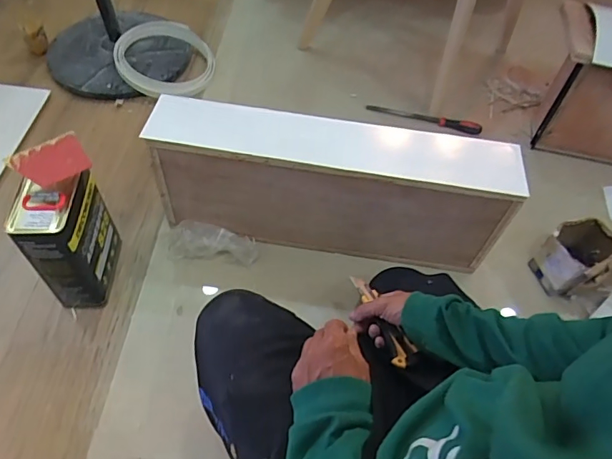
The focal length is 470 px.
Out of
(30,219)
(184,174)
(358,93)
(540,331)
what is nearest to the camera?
(540,331)

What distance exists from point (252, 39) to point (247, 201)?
27.39 inches

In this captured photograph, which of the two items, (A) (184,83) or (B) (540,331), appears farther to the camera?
(A) (184,83)

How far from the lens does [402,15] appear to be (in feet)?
4.680

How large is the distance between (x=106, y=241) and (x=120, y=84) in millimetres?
525

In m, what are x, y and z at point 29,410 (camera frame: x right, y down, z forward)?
(-0.462, 0.303, 0.786)

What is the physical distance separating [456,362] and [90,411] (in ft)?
2.007

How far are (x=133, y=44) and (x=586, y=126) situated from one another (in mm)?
1135

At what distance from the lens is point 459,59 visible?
136.2 cm

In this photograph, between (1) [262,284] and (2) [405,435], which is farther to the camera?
(1) [262,284]

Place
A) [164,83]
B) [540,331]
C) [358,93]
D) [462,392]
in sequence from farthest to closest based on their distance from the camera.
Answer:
1. [358,93]
2. [164,83]
3. [540,331]
4. [462,392]

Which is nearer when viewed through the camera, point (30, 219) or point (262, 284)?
point (30, 219)

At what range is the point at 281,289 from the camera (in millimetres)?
968

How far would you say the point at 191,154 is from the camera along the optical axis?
2.632 feet

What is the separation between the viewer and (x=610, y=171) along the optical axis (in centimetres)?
109.6

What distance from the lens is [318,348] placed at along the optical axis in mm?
509

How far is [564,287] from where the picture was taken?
899mm

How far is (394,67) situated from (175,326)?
37.81 inches

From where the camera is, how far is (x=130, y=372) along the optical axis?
31.32 inches

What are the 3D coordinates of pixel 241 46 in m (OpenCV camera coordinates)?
(-0.184, -0.523, 1.339)

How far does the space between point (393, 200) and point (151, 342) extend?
49.1 centimetres

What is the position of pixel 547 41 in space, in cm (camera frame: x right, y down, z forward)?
(68.5, -53.3, 133.3)

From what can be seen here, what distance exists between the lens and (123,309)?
0.824m
